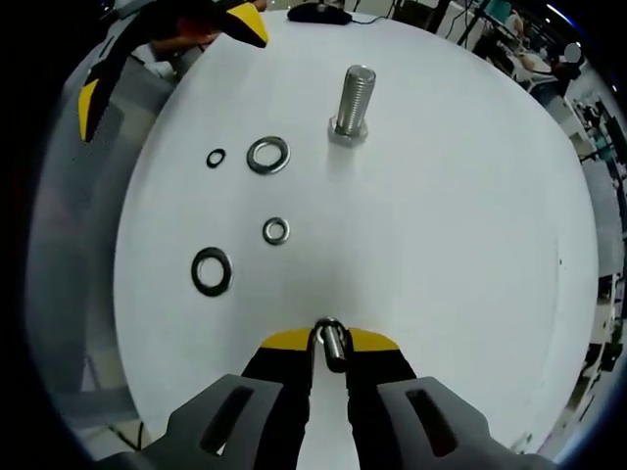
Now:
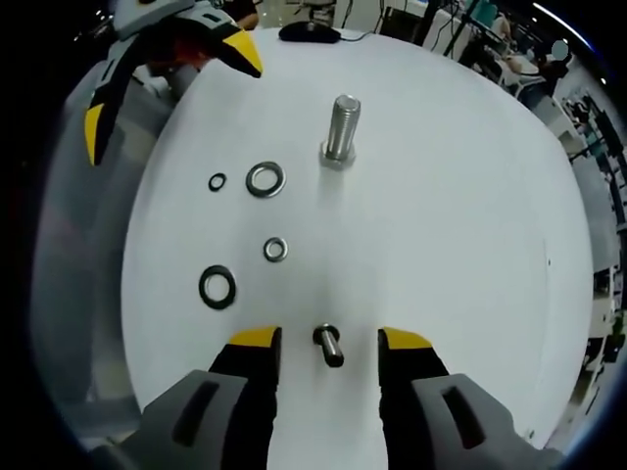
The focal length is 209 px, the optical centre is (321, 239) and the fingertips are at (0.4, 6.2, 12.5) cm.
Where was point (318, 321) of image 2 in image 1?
[322, 313]
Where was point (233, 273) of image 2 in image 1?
[229, 256]
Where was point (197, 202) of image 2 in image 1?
[194, 180]
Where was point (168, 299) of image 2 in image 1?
[159, 284]
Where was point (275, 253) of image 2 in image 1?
[275, 235]
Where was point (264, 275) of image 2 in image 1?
[262, 259]
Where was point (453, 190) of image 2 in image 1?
[464, 177]
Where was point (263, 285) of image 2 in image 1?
[261, 270]
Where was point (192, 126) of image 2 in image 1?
[194, 103]
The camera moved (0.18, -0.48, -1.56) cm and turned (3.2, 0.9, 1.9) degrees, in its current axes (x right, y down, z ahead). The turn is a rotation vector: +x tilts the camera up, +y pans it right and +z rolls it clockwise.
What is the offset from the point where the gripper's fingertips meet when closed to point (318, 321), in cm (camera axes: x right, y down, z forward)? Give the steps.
Same point in image 1: (322, 313)
Lens distortion: small
Corrected for the turn = (322, 313) rotated by (-3.2, -0.9, -1.9) degrees = (321, 326)
Parallax in y = 326 - 321 = 5 px, too small to triangulate
Depth: about 14.8 cm
Right of the camera: about -0.2 cm
Down from the camera: about 6.2 cm
From the fingertips = (right, down, depth) - fingertips = (-0.2, 6.2, 14.8) - (0.4, 6.2, 12.5) = (-0.6, 0.0, 2.3) cm
Between the fingers? no
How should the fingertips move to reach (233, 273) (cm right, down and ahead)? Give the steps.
Same point in image 1: (229, 256)
Lens distortion: small
Corrected for the turn = (229, 256) rotated by (-3.2, -0.9, -1.9) degrees = (225, 271)
Parallax in x = 225 - 233 = -8 px, too small to triangulate
Depth: about 15.1 cm
Right of the camera: about -6.8 cm
Down from the camera: about 2.7 cm
From the fingertips = (right, down, depth) - fingertips = (-6.8, 2.7, 15.1) - (0.4, 6.2, 12.5) = (-7.2, -3.5, 2.6) cm
Between the fingers? no
